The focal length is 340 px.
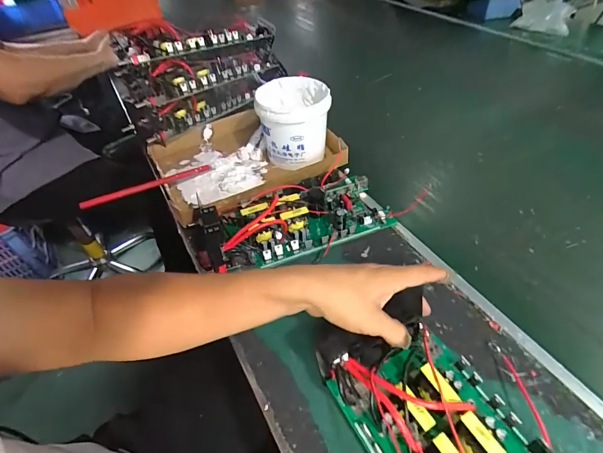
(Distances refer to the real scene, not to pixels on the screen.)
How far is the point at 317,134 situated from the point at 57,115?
0.848m

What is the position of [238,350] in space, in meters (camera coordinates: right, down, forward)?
(-0.072, 0.141, 0.391)

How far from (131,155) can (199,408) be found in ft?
2.403

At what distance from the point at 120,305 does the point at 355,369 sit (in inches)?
9.30

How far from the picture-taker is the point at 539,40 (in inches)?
42.26

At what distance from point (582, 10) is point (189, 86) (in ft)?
5.106

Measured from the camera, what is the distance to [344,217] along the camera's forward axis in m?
0.489

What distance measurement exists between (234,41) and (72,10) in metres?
1.011

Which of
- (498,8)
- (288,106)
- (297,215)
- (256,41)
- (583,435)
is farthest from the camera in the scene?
(498,8)

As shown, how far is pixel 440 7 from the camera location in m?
1.161

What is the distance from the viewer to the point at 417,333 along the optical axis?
1.193 feet

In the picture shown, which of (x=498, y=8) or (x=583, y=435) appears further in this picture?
(x=498, y=8)

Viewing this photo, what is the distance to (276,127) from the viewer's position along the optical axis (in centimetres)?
55.6

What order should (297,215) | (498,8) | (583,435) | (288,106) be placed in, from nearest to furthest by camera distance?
(583,435)
(297,215)
(288,106)
(498,8)

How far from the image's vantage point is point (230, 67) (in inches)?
26.15

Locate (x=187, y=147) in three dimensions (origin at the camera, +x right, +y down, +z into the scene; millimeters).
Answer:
(-224, -155, 674)

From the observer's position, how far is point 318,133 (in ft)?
1.856

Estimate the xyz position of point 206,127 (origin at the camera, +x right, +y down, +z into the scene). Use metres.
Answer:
(-0.190, -0.197, 0.684)

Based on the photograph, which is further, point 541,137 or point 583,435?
point 541,137

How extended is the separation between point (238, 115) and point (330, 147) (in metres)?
0.205

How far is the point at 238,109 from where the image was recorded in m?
0.724

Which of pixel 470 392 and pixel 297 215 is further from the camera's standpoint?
pixel 297 215

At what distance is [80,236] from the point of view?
3.944ft
